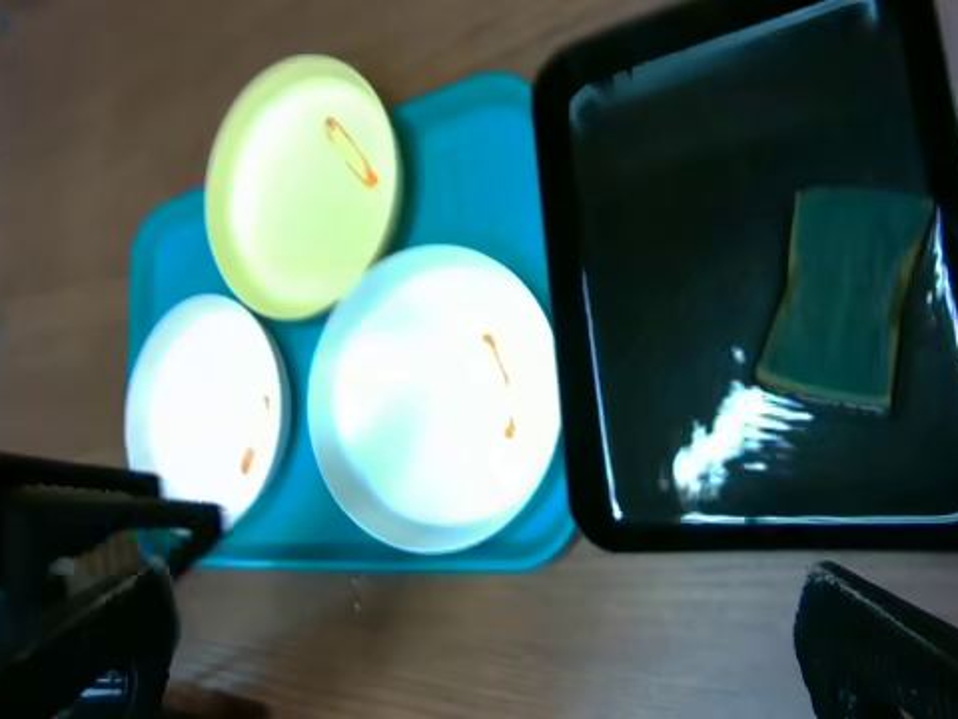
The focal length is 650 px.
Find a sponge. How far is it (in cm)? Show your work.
Location: (849, 290)
Edges: (820, 402), (869, 188)
Span in the image = sqrt((869 - 820)^2 + (402 - 188)^2) = 220 px
Physical span: about 10.0 cm
Distance from the camera = focal length * physical span / span in the image = 650 * 10.0 / 220 = 29.5 cm
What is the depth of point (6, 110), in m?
0.781
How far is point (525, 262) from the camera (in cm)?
39.2
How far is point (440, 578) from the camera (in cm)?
40.2
